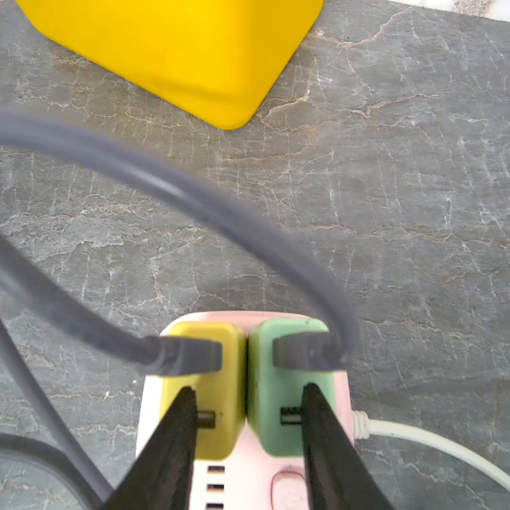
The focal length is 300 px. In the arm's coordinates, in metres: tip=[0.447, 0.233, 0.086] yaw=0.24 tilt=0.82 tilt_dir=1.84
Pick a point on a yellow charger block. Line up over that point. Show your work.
Yellow charger block: pixel (221, 387)
Going straight down, the gripper lands at: (246, 405)
Offset right in the image ≈ -0.008 m
Offset up in the image ≈ 0.005 m
Image right, in the arm's axes = (cos(yaw), sin(yaw)) = (cos(0.24), sin(0.24)) = (0.971, 0.238)
Image up, in the arm's axes = (-sin(yaw), cos(yaw)) = (-0.238, 0.971)
Move = offset right · image right + offset up · image up = -0.008 · (0.971, 0.238) + 0.005 · (-0.238, 0.971) = (-0.009, 0.003) m
Goal = tip + move = (0.447, 0.233) + (-0.009, 0.003) = (0.438, 0.236) m
Length of the move = √((-0.009)² + 0.003²) = 0.009 m
Lined up before moving (within 0.02 m)? 0.009 < 0.02, so yes
